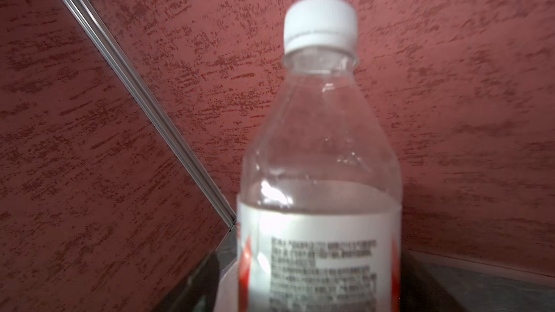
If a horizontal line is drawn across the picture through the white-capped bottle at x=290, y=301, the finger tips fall above it.
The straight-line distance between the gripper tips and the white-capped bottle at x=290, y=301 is 1.0 in.
